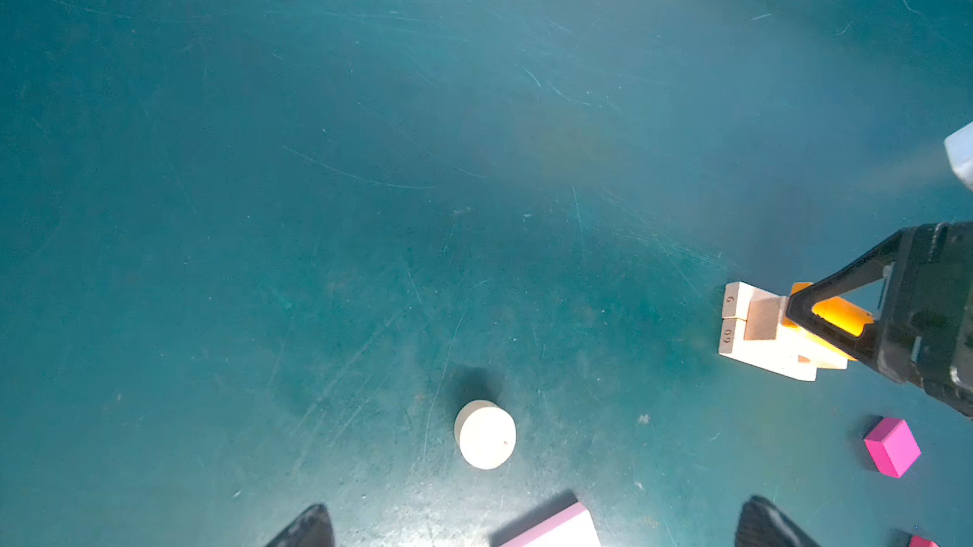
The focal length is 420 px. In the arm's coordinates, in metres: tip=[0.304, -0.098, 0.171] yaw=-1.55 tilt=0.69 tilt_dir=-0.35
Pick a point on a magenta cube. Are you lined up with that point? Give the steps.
Magenta cube: pixel (890, 442)
Where the gripper would land if lowered vertically: (454, 425)
Gap right in the image ≈ 0.329 m
Gap up in the image ≈ -0.026 m
Image right, in the arm's axes = (cos(yaw), sin(yaw)) = (cos(-1.55), sin(-1.55)) = (0.021, -1.000)
Image up, in the arm's axes = (-sin(yaw), cos(yaw)) = (1.000, 0.021)
Move = gap right * image right + gap up * image up = 0.329 * (0.021, -1.000) + (-0.026) * (1.000, 0.021) = (-0.019, -0.330) m
Target = tip + move = (0.304, -0.098) + (-0.019, -0.330) = (0.285, -0.428) m
Distance to move = sqrt((-0.019)^2 + (-0.330)^2) = 0.331 m
Lined up (within 0.02 m)? 0.331 >= 0.02, so no
